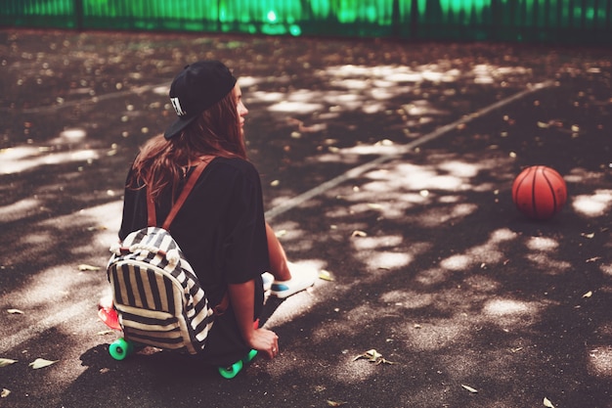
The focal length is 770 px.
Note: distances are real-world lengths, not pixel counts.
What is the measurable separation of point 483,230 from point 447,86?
703 cm

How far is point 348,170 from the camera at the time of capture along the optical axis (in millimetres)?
7703

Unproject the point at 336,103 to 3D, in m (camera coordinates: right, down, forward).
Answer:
(0.45, -1.47, 11.29)

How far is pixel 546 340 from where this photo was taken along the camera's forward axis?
166 inches

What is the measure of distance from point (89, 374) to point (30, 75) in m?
11.6

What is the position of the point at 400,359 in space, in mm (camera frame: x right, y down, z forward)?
(496, 818, 4066)

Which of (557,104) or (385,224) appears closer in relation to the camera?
(385,224)

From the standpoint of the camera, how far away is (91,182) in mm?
7363

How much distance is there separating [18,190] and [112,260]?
4017 millimetres

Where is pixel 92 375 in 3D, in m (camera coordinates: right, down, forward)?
(-1.09, 0.87, 3.94)

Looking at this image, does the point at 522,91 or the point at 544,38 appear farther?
the point at 544,38

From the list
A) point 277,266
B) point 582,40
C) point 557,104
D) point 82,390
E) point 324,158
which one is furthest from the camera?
point 582,40

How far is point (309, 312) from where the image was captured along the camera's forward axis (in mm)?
4664

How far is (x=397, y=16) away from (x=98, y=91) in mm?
8607

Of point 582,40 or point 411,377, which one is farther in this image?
point 582,40

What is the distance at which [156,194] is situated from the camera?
3699 millimetres

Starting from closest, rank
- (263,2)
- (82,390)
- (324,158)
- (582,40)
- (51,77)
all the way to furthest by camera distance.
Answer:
(82,390) → (324,158) → (51,77) → (582,40) → (263,2)

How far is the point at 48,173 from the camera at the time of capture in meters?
7.70

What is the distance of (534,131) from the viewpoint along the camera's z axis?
30.1ft

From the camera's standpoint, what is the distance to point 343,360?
160 inches

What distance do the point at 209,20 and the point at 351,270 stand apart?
16616 millimetres

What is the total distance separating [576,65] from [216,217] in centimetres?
1259

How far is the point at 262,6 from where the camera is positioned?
20000 millimetres
